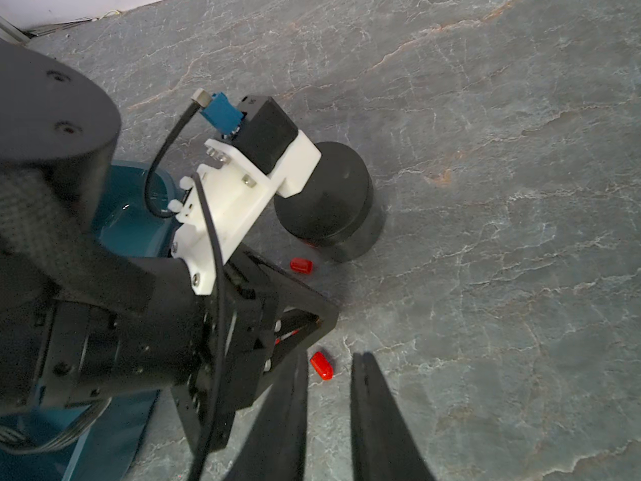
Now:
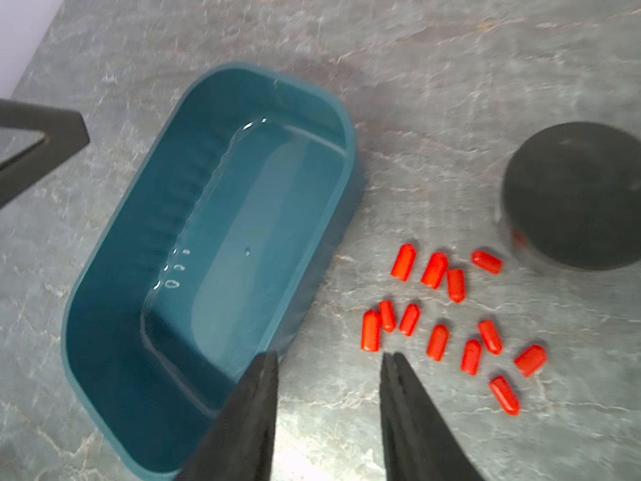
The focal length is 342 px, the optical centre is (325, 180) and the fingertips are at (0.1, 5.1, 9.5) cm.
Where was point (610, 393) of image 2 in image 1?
[391, 335]
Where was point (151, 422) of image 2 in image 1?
out of view
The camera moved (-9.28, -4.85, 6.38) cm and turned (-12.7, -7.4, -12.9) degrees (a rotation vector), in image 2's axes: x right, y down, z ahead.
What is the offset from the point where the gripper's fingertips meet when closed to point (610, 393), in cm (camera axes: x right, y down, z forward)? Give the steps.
Match in image 1: (391, 335)
Lens distortion: small
Corrected for the turn = (391, 335) rotated by (12.7, 7.4, 12.9) degrees = (404, 269)
Disparity in x = 404 − 610 = -206 px
Pixels from centre = 404 − 325 = 79 px
Depth = (focal length × move right − pixels from centre × move ahead) / disparity = (342 × (-9.28) − 79 × 6.38) / (-206) = (-3173.76 − 504.02) / (-206) = -3677.78 / (-206) = 17.9 cm
Right of the camera ≈ 14.9 cm
Down from the camera ≈ 10.5 cm
Offset = (right, down, depth) − fingertips = (14.9, 10.5, 17.9) − (0.1, 5.1, 9.5) = (14.8, 5.4, 8.4) cm
Between the fingers? no
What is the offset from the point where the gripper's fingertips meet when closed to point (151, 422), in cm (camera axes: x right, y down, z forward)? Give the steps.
Match in image 1: out of view, so can't triangulate
Depth by eye ≈ 22.7 cm
Right of the camera ≈ -11.6 cm
Down from the camera ≈ 15.0 cm
Offset = (right, down, depth) − fingertips = (-11.6, 15.0, 22.7) − (0.1, 5.1, 9.5) = (-11.7, 9.9, 13.2) cm
Between the fingers? no
